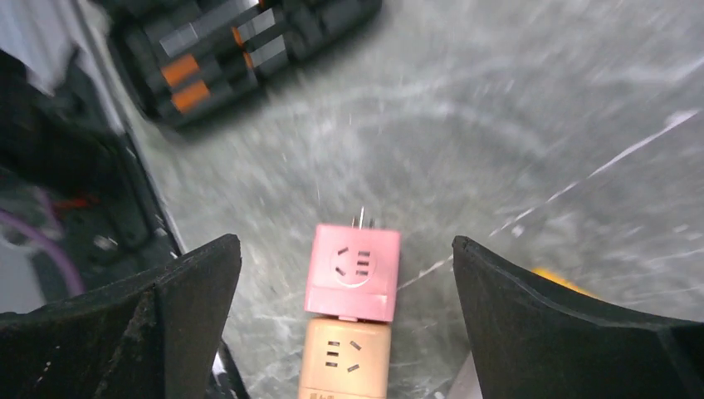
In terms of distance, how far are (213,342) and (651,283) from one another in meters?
0.312

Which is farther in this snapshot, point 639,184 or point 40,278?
point 40,278

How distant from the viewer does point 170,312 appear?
0.308 feet

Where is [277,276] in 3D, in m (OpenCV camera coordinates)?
(-0.069, 0.067, 0.307)

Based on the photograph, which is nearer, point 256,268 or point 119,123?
point 256,268

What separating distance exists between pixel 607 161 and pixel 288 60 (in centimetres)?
28.2

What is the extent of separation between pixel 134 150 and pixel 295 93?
0.167m

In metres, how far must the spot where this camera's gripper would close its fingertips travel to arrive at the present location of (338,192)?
0.168

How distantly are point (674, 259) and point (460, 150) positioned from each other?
18.2cm

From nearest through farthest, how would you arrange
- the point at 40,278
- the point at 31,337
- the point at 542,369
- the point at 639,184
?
the point at 31,337
the point at 542,369
the point at 639,184
the point at 40,278

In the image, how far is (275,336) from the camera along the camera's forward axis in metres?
0.297

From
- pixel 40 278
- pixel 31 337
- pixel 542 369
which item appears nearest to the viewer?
pixel 31 337

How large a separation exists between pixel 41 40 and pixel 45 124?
0.189 m

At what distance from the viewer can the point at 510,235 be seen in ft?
0.957

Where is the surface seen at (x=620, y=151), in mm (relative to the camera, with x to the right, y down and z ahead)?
(217, -38, 295)

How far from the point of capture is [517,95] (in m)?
0.315

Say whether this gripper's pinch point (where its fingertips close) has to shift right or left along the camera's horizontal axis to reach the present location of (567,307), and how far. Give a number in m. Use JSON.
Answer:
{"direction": "right", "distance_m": 0.049}

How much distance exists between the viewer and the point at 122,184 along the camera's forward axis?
0.333 meters

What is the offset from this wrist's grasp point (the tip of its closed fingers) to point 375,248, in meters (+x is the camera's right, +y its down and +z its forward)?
(0.017, 0.015, 0.093)

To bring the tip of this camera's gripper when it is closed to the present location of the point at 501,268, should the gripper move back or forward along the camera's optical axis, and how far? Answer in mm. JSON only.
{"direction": "back", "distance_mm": 46}

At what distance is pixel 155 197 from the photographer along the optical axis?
13.21 inches

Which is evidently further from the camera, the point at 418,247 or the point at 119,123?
the point at 119,123

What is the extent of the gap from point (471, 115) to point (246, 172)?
0.207m

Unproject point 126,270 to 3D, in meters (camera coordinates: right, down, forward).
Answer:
(-0.208, 0.065, 0.320)

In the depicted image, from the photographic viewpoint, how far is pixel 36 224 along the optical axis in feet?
1.099

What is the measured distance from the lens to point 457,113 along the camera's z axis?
0.318 meters

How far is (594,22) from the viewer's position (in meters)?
0.320
